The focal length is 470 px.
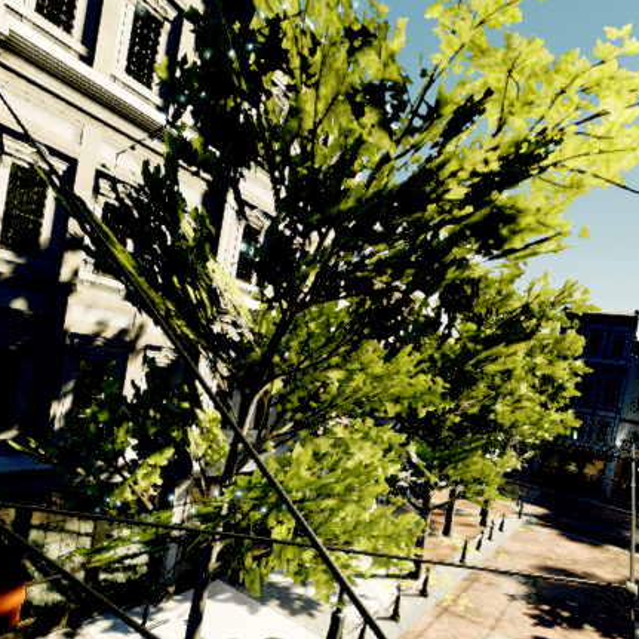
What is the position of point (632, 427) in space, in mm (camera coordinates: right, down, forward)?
(23979, 8449, 35645)

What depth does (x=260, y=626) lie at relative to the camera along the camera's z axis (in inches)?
397

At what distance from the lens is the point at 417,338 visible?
43.5 feet

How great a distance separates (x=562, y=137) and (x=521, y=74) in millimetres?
876

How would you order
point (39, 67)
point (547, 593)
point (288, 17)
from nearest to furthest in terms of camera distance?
1. point (288, 17)
2. point (39, 67)
3. point (547, 593)

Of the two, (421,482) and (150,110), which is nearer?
(150,110)

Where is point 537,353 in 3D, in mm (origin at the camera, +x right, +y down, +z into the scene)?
(10495, 1769, 22839)

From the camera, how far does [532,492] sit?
32.6 m

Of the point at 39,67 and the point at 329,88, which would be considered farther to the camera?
the point at 39,67

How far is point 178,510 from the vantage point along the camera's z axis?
35.0ft

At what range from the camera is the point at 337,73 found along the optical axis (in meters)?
5.84

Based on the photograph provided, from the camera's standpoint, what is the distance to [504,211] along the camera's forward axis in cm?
636

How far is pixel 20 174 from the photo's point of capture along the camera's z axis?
8.13 metres

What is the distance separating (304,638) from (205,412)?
224 inches

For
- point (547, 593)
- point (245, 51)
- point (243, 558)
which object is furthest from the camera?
point (547, 593)

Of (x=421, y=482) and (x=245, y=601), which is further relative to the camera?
(x=421, y=482)

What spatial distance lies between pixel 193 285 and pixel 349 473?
400 centimetres

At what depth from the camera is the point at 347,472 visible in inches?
312

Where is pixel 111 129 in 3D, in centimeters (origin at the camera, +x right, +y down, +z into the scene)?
(-380, -340, 921)

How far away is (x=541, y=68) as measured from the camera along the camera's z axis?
199 inches

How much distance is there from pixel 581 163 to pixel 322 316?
462cm

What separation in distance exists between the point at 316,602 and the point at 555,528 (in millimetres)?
17840

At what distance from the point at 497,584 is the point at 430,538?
11.8 ft
